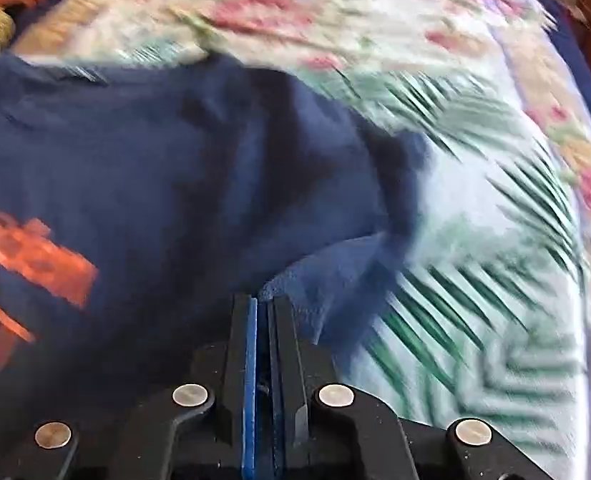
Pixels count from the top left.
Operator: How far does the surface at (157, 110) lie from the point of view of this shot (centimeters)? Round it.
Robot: roughly 27cm
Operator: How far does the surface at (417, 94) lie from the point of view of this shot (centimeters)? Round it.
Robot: roughly 28cm
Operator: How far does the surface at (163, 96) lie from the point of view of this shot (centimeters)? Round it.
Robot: roughly 27cm
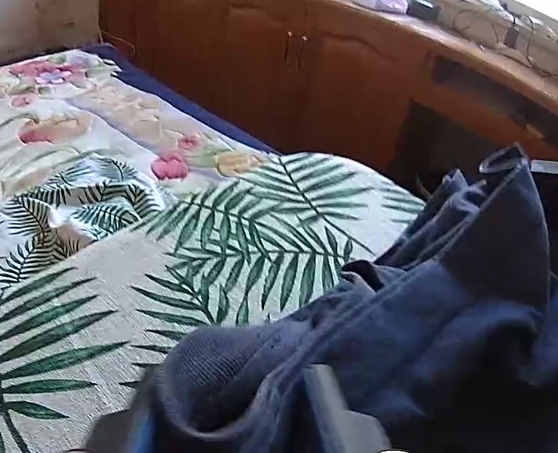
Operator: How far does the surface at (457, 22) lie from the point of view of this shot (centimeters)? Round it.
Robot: roughly 125cm
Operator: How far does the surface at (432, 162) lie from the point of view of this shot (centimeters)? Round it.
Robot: roughly 132cm
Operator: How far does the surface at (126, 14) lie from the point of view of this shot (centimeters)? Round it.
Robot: roughly 165cm
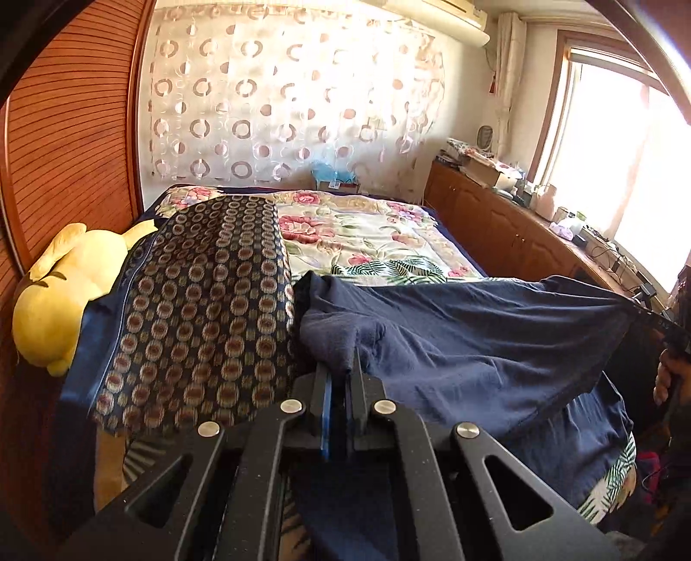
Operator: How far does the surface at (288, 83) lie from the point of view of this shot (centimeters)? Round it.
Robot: roughly 137cm
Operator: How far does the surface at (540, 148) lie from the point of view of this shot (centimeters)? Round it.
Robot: roughly 130cm
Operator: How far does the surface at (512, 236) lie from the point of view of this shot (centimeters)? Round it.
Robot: roughly 133cm
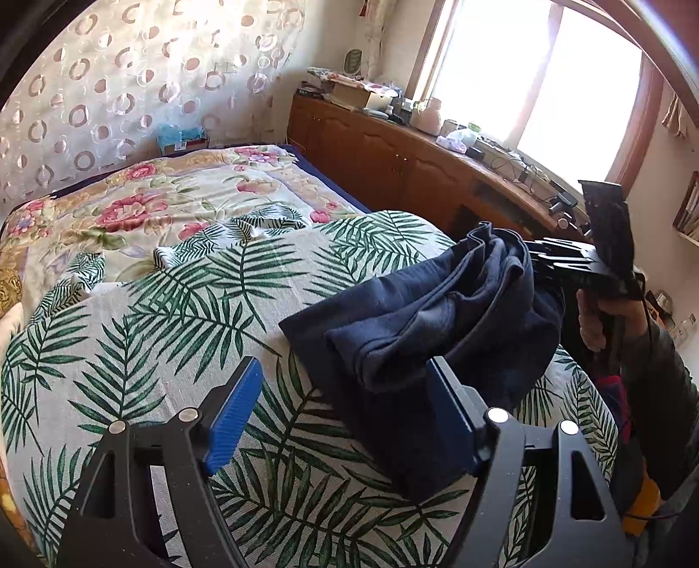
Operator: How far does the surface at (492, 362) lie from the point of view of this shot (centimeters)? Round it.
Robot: roughly 18cm
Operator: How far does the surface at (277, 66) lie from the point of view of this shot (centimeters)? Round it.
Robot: roughly 131cm
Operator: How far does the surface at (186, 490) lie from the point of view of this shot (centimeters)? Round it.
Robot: roughly 4cm
